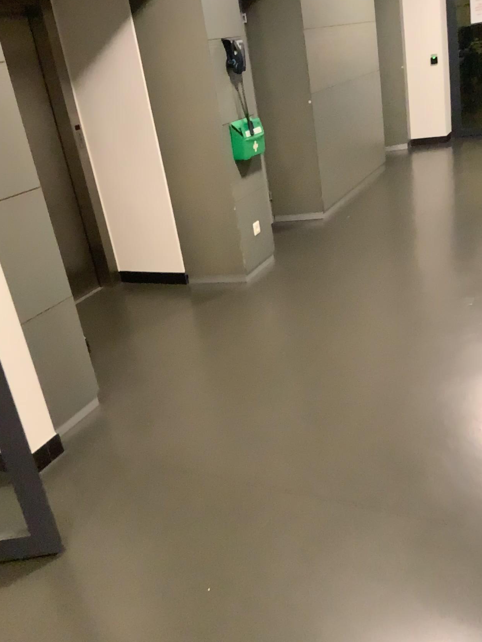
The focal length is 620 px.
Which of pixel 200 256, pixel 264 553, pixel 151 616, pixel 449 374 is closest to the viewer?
pixel 151 616

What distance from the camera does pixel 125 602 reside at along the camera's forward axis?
188 centimetres

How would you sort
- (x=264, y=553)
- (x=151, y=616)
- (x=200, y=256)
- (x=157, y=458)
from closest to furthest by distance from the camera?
1. (x=151, y=616)
2. (x=264, y=553)
3. (x=157, y=458)
4. (x=200, y=256)

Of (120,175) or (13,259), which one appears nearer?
(13,259)

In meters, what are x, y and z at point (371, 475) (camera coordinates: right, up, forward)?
(0.46, -0.55, 2.23)

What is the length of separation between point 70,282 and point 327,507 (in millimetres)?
3104

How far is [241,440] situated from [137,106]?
2549 millimetres

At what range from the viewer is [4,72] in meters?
2.36

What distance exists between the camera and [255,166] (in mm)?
4401

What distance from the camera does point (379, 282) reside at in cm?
397

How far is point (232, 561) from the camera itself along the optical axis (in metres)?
1.96

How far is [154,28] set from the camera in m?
3.87

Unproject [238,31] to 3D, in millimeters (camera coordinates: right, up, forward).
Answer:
(-17, 1950, 4088)

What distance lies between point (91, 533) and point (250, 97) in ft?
10.5

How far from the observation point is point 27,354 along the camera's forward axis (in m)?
2.63

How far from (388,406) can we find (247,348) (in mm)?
975

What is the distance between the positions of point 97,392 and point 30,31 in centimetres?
258

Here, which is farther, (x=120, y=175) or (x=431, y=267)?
(x=120, y=175)

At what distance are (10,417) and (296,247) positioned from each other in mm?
3339

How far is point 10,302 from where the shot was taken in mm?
2530

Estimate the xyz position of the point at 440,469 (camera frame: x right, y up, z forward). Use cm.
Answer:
(70, -52, 219)

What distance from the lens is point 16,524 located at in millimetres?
2249

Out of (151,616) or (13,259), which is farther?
(13,259)
